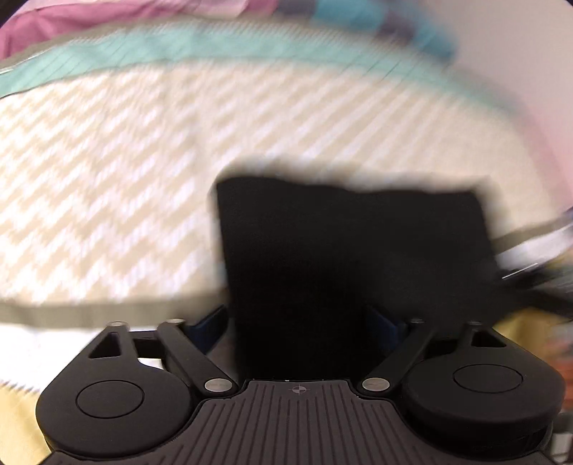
Q: The beige zigzag bedspread @ x=107, y=178 vs the point at x=266, y=64, which is nearer the lens?
A: The beige zigzag bedspread @ x=107, y=178
Q: Camera distance of the point at x=368, y=169?
A: Around 27.3 cm
